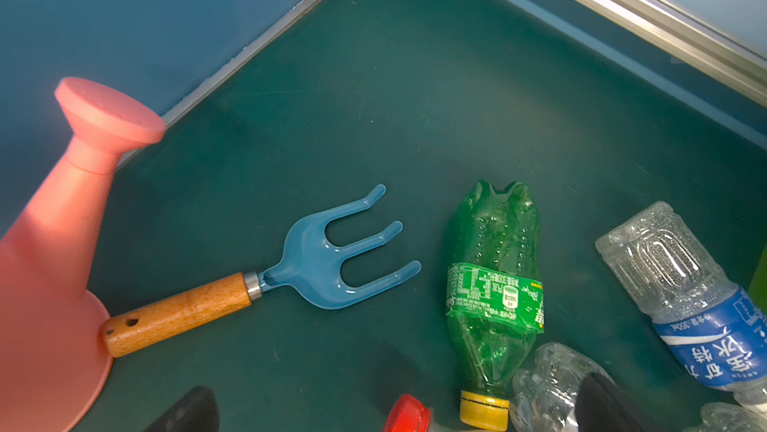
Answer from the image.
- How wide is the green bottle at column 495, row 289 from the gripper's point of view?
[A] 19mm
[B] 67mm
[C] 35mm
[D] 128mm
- B
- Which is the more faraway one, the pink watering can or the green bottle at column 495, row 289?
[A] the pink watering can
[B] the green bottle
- B
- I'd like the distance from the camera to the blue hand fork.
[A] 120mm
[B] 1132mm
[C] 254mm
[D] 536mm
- C
